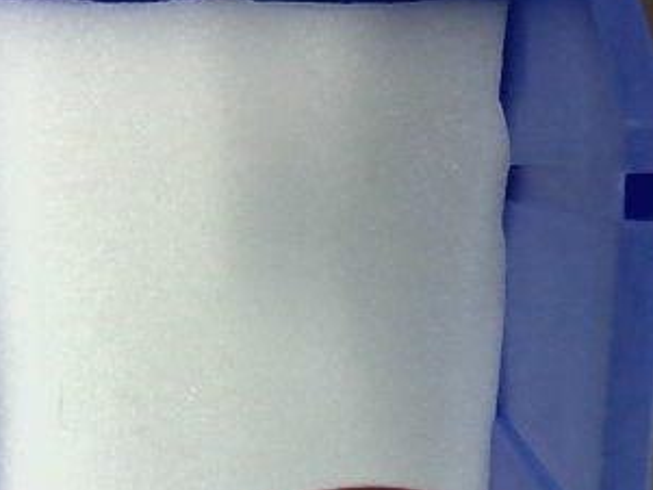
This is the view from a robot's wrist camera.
<question>At what distance from the camera does the surface at (309,150) appear, in cm? Roughly is fine.</question>
<answer>32</answer>
<question>In this picture, how far from the camera is the surface at (432,302), in cm? Roughly is fine.</question>
<answer>32</answer>
<question>Checking: how far is the surface at (597,328) from my camera right now, in cm? Roughly is fine.</question>
<answer>23</answer>
<question>What distance separates the surface at (536,92) from the camera, in cm? Roughly is fine.</question>
<answer>29</answer>
<question>Can you tell how far the surface at (510,352) is from the camera, in cm? Roughly is fine.</question>
<answer>32</answer>
<question>The surface at (328,430) — depth, in cm? Roughly is fine.</question>
<answer>33</answer>
